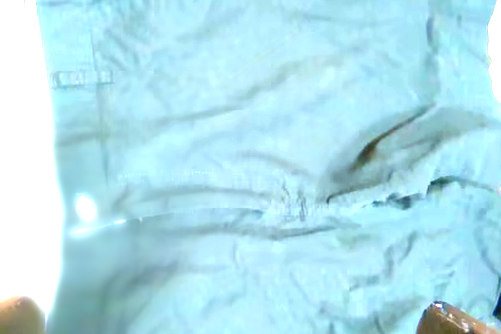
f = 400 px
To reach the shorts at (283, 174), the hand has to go right.
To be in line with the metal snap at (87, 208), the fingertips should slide 12.1 cm to the left.
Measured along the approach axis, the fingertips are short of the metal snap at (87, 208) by 21.0 cm.
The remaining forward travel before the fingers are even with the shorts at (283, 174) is 27.4 cm.
